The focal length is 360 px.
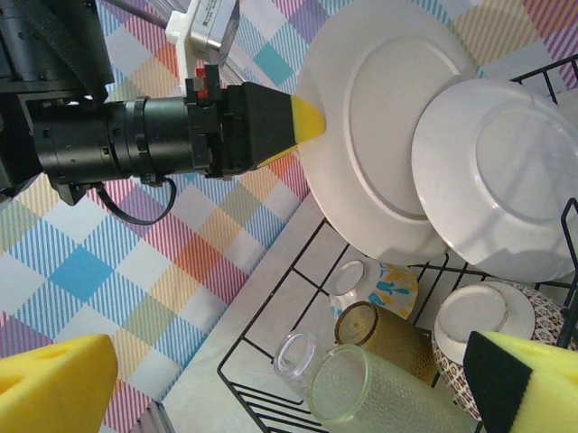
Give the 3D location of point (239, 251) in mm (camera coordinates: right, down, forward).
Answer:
(-115, 86, 912)

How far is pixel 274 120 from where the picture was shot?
9.88 inches

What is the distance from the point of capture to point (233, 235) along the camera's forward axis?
90.6 centimetres

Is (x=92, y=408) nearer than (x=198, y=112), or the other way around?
(x=92, y=408)

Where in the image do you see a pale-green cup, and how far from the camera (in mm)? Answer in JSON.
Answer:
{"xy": [379, 397], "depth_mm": 229}

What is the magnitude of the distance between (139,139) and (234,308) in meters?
0.62

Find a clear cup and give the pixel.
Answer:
[298, 356]

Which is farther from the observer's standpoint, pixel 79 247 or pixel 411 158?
pixel 79 247

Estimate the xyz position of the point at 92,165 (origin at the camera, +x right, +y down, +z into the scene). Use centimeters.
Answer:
(-13.2, -3.6, 24.1)

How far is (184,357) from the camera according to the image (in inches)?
32.57

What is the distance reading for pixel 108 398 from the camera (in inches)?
3.59

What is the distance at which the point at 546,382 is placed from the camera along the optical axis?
65mm

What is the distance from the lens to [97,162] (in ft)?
0.79

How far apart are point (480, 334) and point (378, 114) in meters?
0.24

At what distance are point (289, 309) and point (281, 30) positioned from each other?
0.57m

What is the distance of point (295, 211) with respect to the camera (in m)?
0.94

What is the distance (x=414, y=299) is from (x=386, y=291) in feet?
0.10

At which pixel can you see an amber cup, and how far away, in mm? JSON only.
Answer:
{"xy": [379, 334], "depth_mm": 307}

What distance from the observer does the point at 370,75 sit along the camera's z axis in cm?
28.8

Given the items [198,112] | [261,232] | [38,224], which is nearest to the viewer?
[198,112]
